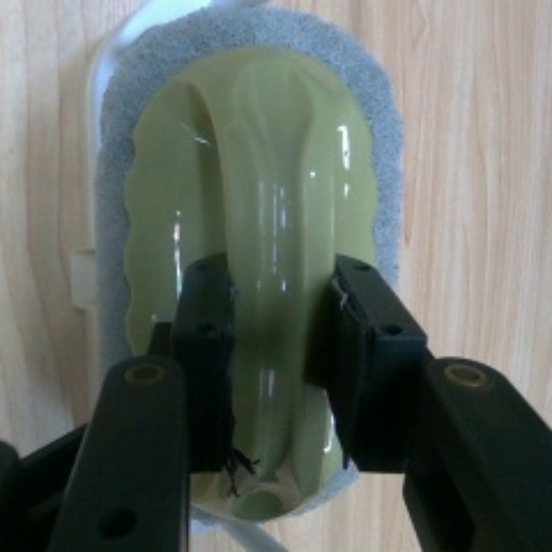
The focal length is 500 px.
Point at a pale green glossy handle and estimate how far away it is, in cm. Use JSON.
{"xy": [254, 185], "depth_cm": 9.1}
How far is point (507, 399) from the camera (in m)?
0.066
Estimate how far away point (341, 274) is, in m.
0.094
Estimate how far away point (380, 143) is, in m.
0.133
